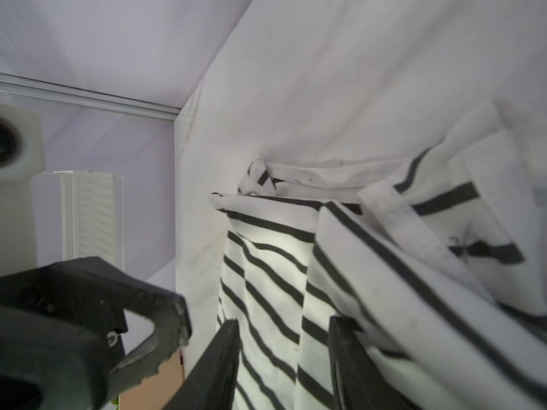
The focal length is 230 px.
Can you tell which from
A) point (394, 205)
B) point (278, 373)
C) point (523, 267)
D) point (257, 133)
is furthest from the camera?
point (257, 133)

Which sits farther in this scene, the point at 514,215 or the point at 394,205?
the point at 394,205

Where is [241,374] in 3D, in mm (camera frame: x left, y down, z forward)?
(21, 107, 159)

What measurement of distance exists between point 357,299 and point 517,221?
0.163 ft

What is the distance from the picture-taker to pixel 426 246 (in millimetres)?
72

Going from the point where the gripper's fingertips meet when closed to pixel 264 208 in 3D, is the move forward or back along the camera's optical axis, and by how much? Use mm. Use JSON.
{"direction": "forward", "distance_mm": 46}

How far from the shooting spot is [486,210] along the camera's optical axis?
0.063 m

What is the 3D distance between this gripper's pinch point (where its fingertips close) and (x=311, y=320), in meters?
0.018

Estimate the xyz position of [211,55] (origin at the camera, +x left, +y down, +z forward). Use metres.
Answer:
(0.099, -0.226, 0.371)

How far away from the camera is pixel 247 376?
154mm

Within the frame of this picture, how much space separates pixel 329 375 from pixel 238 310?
0.090 metres

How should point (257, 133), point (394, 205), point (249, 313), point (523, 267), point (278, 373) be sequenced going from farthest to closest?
1. point (257, 133)
2. point (249, 313)
3. point (278, 373)
4. point (394, 205)
5. point (523, 267)

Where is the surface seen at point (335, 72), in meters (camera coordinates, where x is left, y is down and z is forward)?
(-0.035, -0.071, 0.128)

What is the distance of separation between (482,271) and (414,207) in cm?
2.5

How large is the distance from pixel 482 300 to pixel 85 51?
0.547m

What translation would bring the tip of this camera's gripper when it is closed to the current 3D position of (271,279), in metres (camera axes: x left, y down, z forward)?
(0.003, -0.004, 0.050)

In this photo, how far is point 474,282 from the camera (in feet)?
0.210

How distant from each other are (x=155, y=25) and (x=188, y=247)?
1.153 ft

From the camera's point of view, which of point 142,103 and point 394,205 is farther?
point 142,103

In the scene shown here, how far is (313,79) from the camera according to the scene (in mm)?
145

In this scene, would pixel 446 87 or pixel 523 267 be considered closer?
pixel 523 267

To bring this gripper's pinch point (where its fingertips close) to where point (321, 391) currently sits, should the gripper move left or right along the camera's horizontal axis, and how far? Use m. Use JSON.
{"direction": "right", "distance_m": 0.018}

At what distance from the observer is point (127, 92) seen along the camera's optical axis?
1.772 ft

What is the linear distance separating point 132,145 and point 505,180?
0.707 meters

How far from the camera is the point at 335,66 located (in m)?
0.128

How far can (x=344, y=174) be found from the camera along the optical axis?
0.125 m

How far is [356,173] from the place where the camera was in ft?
0.388
